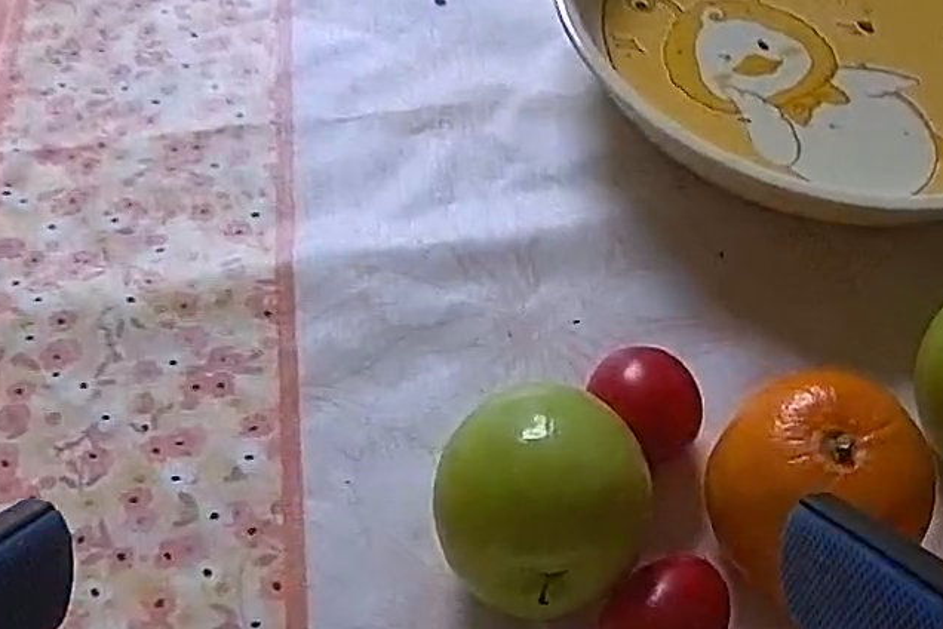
check: width of the green apple located at (537, 484) < 7.5 centimeters?
=> Yes
Could you check which is nearer to the camera, the bowl or the green apple located at (537, 484)?
=> green apple
